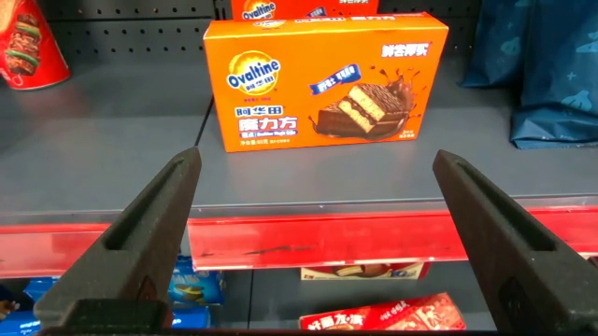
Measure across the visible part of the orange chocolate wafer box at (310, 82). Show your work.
True size ~ 17.5 cm
Edges: (212, 87), (434, 76)
Size in pixels = sqrt((434 - 212)**2 + (87 - 76)**2) = 222 px
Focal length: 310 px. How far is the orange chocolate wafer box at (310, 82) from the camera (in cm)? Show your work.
Depth = focal length * true size / size in pixels = 310 * 17.5 / 222 = 24.4 cm
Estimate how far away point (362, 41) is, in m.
0.22
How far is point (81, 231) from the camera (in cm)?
21.9
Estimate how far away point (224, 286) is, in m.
0.60
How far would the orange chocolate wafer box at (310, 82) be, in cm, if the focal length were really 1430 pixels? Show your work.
Depth = focal length * true size / size in pixels = 1430 * 17.5 / 222 = 112.7 cm
